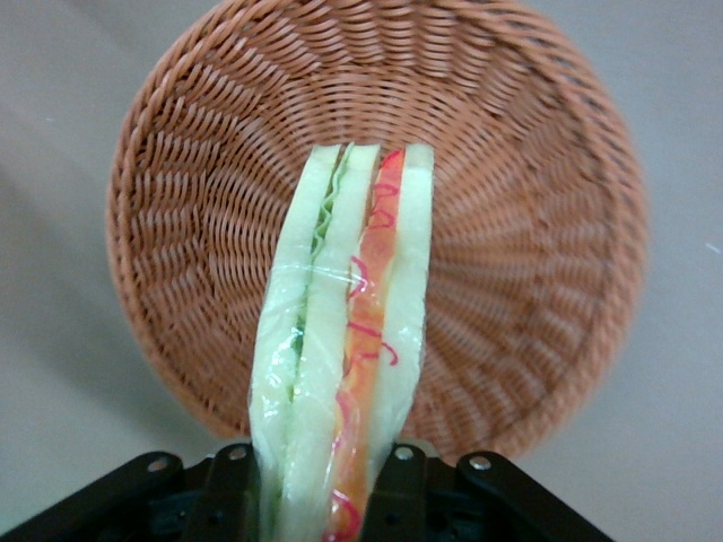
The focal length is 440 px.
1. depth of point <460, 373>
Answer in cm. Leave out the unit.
29.1
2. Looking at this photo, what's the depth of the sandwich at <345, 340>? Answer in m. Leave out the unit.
0.126
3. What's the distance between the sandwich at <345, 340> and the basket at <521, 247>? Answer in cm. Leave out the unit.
17.5
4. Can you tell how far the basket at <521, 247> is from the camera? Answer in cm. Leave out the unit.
26.4
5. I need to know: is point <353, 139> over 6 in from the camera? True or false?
true
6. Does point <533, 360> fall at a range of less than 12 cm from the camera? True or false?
false
